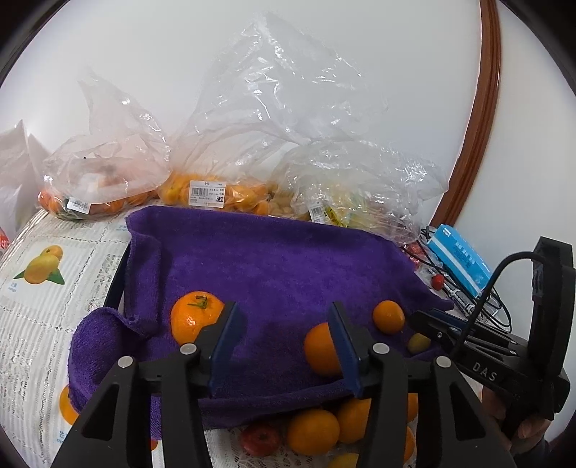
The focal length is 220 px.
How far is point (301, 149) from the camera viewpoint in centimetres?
27.0

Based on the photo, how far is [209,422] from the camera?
8.8 cm

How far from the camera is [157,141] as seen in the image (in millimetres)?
170

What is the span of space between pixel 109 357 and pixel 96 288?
0.324 ft

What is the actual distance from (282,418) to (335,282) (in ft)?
0.560

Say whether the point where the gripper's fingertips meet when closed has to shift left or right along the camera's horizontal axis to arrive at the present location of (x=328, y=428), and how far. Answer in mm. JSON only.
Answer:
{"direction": "right", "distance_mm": 26}

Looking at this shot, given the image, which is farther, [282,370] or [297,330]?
[297,330]

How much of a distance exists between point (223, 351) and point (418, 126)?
59.3cm

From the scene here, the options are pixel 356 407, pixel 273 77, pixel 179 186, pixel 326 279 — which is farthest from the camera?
pixel 179 186

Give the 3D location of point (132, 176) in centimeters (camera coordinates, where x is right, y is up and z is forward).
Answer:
(-15.9, 7.7, 18.3)

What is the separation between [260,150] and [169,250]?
0.531 ft

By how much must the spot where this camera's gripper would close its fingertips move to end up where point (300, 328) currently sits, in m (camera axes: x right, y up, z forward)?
(0.014, -0.034, 0.055)

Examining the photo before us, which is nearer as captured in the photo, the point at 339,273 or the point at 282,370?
the point at 282,370

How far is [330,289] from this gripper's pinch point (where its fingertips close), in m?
0.120

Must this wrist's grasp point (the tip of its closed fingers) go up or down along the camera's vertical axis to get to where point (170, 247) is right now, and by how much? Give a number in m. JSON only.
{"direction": "up", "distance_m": 0.038}

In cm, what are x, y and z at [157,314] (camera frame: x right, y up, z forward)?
(-10.0, -5.0, 14.8)

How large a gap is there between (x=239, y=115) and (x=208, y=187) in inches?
6.63

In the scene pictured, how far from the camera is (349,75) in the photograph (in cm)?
21.6

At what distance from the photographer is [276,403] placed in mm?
99

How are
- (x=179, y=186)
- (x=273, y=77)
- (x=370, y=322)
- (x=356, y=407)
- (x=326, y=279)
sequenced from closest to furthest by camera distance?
1. (x=356, y=407)
2. (x=273, y=77)
3. (x=370, y=322)
4. (x=326, y=279)
5. (x=179, y=186)

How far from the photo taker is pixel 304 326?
188 millimetres

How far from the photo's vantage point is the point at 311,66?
207 mm

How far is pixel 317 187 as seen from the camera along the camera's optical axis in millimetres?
293

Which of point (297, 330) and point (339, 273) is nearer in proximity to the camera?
point (297, 330)

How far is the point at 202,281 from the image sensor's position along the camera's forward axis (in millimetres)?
198

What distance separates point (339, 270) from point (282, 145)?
17.6 centimetres

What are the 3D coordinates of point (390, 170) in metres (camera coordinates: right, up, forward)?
(0.110, 0.083, 0.200)
